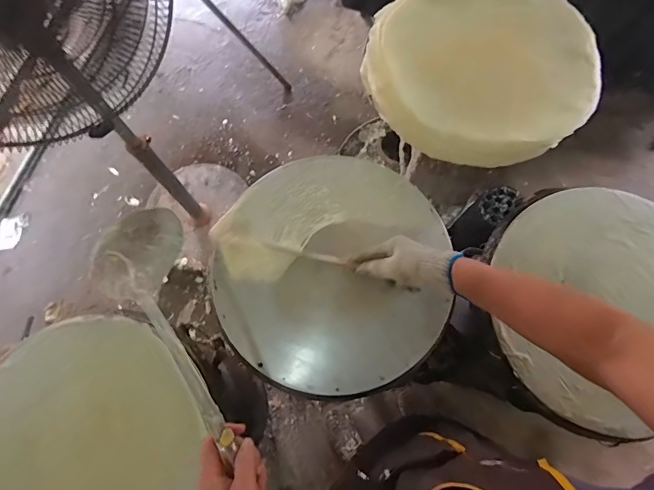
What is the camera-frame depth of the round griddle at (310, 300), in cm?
64.2
